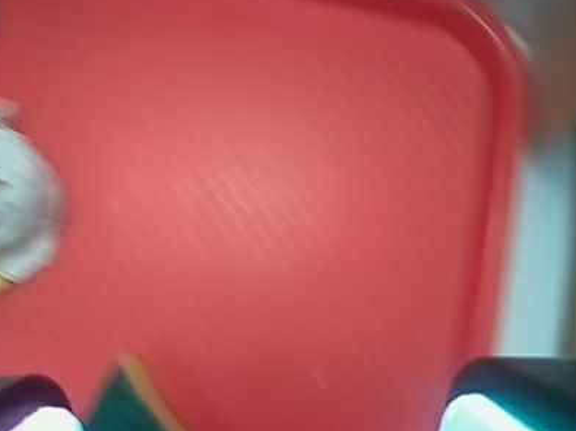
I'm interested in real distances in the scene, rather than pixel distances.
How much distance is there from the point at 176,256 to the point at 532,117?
0.225m

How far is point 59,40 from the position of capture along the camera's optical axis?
0.891ft

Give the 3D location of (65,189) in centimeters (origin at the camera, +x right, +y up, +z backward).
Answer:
(-12.3, 1.5, -25.8)

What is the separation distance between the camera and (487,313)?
10.53 inches

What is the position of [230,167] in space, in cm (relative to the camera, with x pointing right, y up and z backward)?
(-3.2, 2.7, -27.2)

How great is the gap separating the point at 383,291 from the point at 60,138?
201 mm

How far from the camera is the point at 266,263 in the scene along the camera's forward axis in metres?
0.266

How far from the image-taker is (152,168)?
0.266 m

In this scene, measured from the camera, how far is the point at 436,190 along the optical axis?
283 millimetres

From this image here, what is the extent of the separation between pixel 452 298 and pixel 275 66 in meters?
0.167

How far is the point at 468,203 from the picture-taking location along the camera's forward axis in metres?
0.284

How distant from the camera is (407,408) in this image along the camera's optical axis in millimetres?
263

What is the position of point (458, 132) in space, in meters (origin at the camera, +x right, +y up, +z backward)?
(0.100, 0.049, -0.290)

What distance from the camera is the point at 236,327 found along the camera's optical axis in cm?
25.9

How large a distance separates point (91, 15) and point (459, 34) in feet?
0.727

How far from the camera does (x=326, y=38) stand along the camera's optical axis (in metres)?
0.292

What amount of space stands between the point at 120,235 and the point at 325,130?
130 millimetres

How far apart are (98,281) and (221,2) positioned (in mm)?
179
